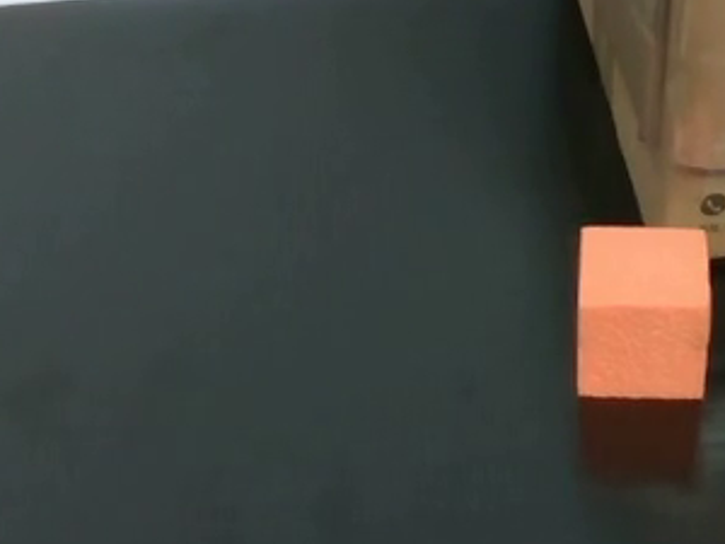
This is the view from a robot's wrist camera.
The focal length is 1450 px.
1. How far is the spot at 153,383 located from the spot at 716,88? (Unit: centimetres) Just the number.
18.4
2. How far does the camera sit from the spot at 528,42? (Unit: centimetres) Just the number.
56.2
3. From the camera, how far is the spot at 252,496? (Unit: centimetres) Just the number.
39.6
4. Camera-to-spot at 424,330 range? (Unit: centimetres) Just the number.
44.1
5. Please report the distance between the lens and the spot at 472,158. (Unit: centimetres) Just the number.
50.7
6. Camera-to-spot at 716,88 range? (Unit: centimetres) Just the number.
40.5
